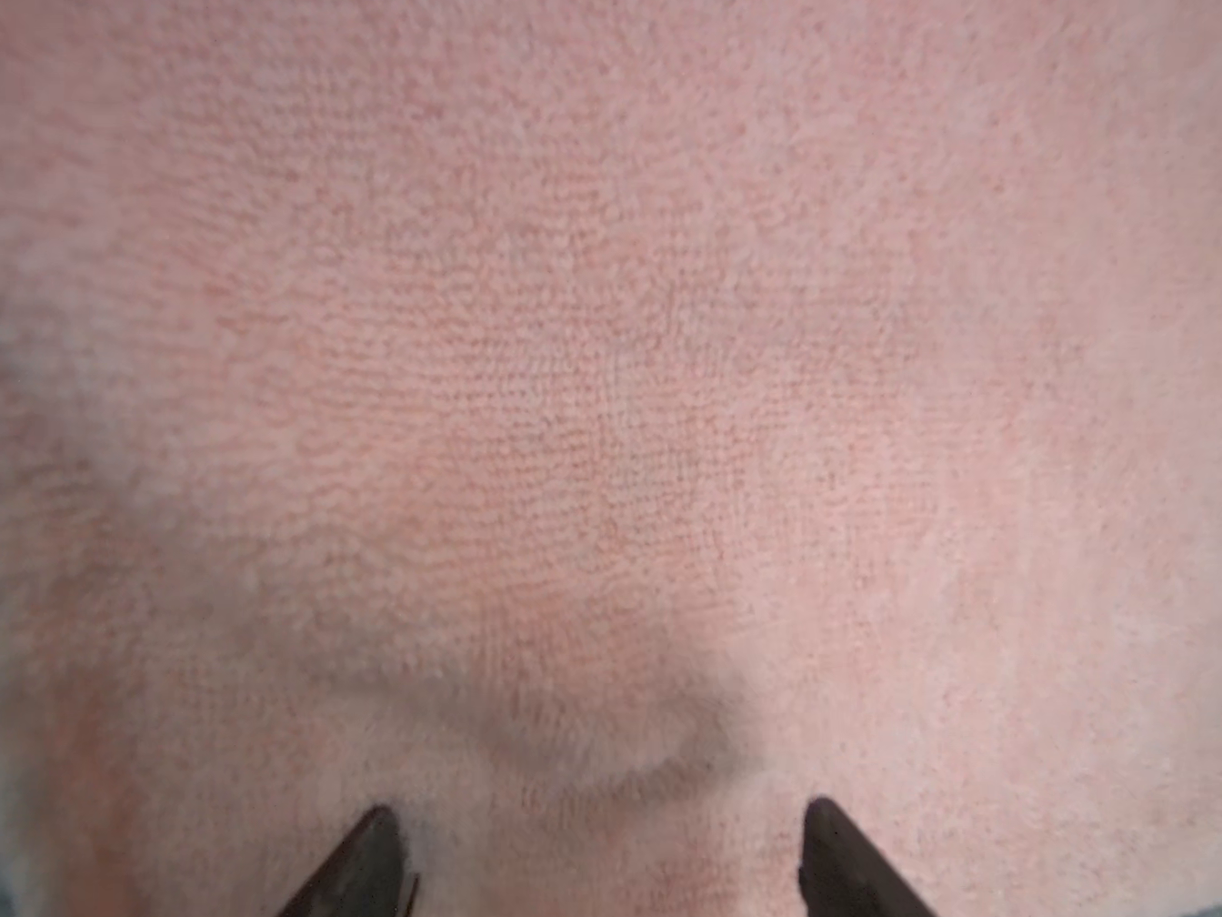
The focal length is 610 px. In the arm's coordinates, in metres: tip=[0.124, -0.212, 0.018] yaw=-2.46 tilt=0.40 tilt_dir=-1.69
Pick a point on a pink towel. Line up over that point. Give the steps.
Pink towel: pixel (601, 390)
Where the gripper would land: (577, 798)
Error right in the picture ≈ 0.003 m
Error up in the picture ≈ 0.064 m
Picture right, in the arm's axes = (cos(yaw), sin(yaw)) = (cos(-2.46), sin(-2.46)) = (-0.777, -0.630)
Picture up, in the arm's axes = (-sin(yaw), cos(yaw)) = (0.630, -0.777)
Move = error right · picture right + error up · picture up = 0.003 · (-0.777, -0.630) + 0.064 · (0.630, -0.777) = (0.038, -0.052) m
Target = tip + move = (0.124, -0.212) + (0.038, -0.052) = (0.162, -0.264) m
Length of the move = √(0.038² + (-0.052)²) = 0.064 m
Already lined up (within 0.02 m)? 0.064 ≥ 0.02, so no
